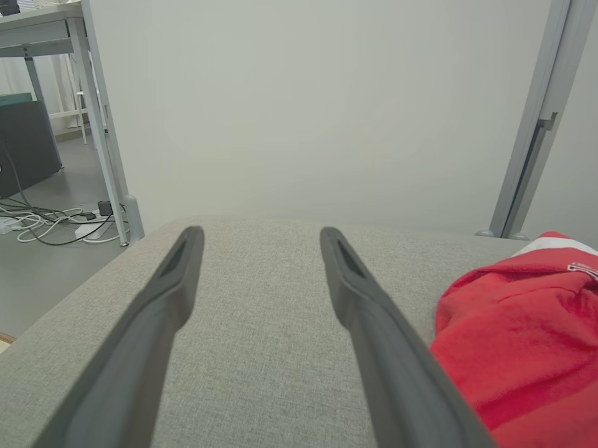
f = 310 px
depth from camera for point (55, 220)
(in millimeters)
1309 mm
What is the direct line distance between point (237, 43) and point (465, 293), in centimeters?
66.1 cm
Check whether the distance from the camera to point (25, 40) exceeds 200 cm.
No
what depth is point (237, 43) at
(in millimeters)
656 mm
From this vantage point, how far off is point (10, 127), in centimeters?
144.7 cm
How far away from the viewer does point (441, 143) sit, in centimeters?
67.7 cm
